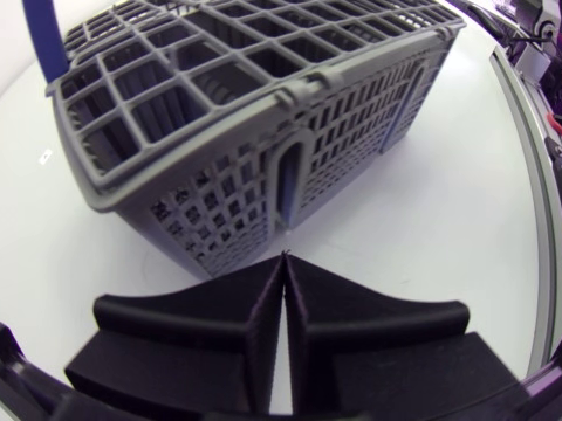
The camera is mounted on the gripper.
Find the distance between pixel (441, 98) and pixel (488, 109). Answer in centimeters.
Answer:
8.7 cm
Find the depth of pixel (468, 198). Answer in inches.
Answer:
7.5 in
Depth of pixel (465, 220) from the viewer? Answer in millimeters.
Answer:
180 mm
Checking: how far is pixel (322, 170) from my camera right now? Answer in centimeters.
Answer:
13.1 cm
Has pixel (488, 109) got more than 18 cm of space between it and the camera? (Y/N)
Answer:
Y
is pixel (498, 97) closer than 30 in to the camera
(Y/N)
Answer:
Y
